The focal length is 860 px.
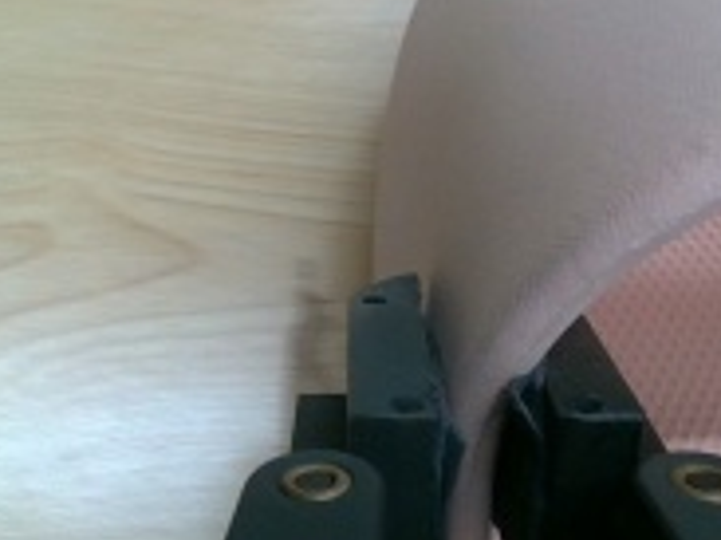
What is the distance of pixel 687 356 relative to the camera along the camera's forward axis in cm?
15.2

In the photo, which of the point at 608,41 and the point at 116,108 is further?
the point at 116,108

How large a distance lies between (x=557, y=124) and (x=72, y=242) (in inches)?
3.67

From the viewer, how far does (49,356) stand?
139 millimetres

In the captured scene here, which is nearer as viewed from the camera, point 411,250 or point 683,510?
point 683,510

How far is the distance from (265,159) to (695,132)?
99 mm

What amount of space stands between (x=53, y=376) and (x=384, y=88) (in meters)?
0.084

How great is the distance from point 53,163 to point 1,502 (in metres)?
0.059

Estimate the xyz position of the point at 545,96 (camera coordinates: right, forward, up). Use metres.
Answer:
(0.019, 0.088, 0.017)

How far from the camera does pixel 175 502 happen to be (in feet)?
0.442

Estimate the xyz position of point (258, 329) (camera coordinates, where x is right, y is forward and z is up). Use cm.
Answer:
(-1.8, 14.9, -1.0)

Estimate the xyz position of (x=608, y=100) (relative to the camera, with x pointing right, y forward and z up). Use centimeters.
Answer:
(2.4, 8.2, 1.6)

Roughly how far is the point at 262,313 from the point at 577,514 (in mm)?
83

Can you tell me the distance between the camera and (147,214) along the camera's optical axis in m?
0.153

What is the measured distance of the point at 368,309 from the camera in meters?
0.097

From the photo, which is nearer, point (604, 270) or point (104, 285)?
point (604, 270)

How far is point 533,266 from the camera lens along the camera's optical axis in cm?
8.1

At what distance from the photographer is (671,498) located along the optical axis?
6.8 cm

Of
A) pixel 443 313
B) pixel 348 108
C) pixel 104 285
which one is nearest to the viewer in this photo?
pixel 443 313

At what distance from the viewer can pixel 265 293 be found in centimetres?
15.2

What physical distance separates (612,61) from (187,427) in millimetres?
89

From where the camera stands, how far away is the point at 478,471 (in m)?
0.086

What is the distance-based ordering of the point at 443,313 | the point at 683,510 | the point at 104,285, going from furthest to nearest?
the point at 104,285 > the point at 443,313 > the point at 683,510
